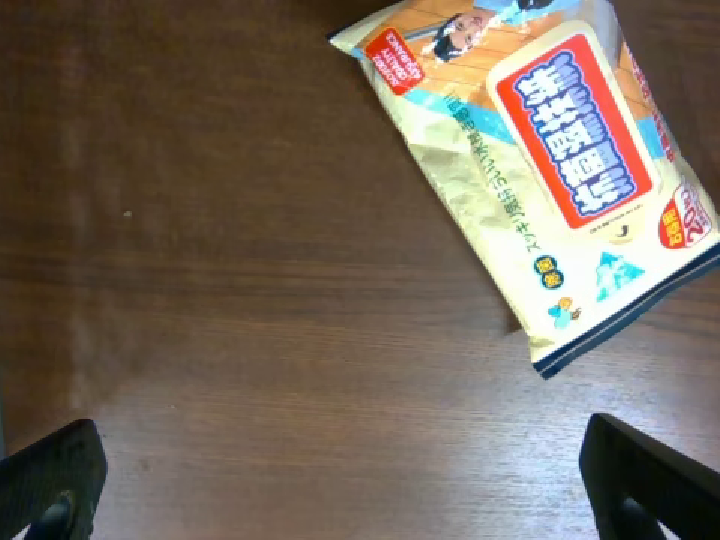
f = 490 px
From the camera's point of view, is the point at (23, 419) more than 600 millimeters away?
nope
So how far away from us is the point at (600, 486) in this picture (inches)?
3.5 inches
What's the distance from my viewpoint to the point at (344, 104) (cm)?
26.2 centimeters
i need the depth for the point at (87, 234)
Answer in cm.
26.5 centimeters
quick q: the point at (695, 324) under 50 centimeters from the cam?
yep
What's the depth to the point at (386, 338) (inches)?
11.6 inches
